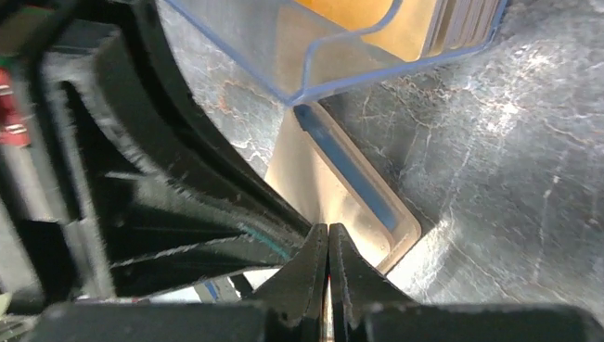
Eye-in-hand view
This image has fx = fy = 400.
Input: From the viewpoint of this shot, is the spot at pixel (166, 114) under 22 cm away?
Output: yes
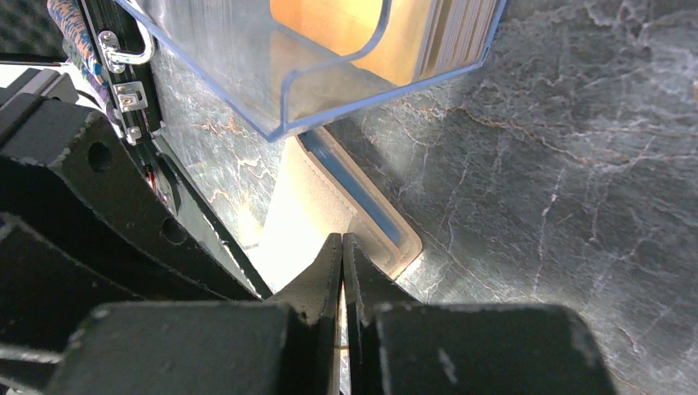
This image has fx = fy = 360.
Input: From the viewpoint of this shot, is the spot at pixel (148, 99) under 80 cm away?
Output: yes
